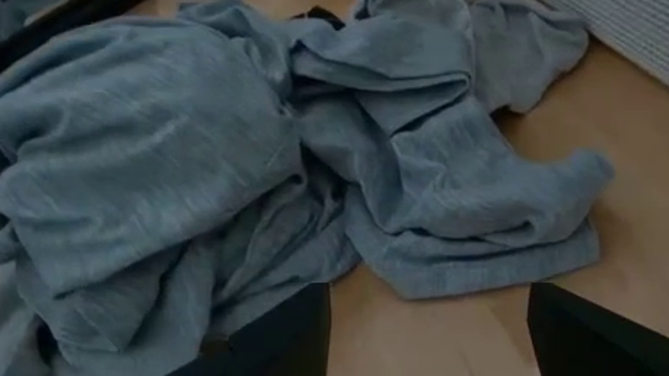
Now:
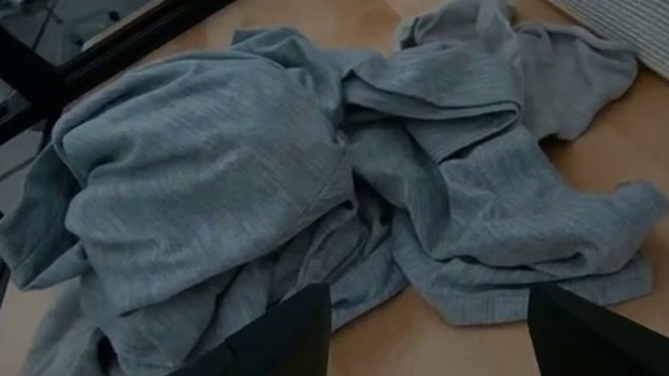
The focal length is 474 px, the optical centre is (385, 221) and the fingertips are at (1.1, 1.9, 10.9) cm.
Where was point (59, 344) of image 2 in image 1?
out of view
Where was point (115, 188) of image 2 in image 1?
[45, 163]
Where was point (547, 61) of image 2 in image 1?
[500, 34]
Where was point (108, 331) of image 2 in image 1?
[46, 317]
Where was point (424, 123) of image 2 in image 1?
[375, 95]
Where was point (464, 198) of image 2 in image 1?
[415, 170]
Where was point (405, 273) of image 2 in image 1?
[357, 248]
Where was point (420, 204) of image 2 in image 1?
[371, 178]
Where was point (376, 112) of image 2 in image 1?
[326, 85]
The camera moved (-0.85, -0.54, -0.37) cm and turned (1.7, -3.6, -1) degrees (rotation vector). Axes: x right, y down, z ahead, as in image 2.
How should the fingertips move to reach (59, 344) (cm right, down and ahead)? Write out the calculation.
Same point in image 1: out of view, so can't triangulate
Depth ≈ 25.0 cm
Right of the camera ≈ -17.5 cm
Down from the camera ≈ 6.6 cm
Offset = (right, down, depth) − fingertips = (-17.5, 6.6, 25.0) − (1.1, 1.9, 10.9) = (-18.6, 4.7, 14.1) cm
If I closed now, would that point be between the fingertips? no
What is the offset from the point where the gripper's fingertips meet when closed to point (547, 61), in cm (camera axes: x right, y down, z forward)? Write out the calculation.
Same point in image 1: (500, 34)
Lens distortion: small
With the camera's turn undone = (500, 34) rotated by (-1.7, 3.6, 1) degrees = (534, 49)
Parallax in x = 534 − 547 = -13 px
Pixels from centre = 534 − 385 = 149 px
Depth = (focal length × move right − pixels from centre × move ahead) / parallax = (474 × (-0.85) − 149 × (-0.37)) / (-13) = (-402.9 − (-55.13)) / (-13) = -347.77 / (-13) = 26.8 cm
Right of the camera = (x − centre x) × depth / focal length = (547 − 385) × 26.8 / 474 = 9.2 cm
Down from the camera = (y − centre y) × depth / focal length = (61 − 221) × 26.8 / 474 = -9.0 cm
Offset = (right, down, depth) − fingertips = (9.2, -9.0, 26.8) − (1.1, 1.9, 10.9) = (8.1, -10.9, 15.9) cm
If I closed now, would that point be between the fingertips? no
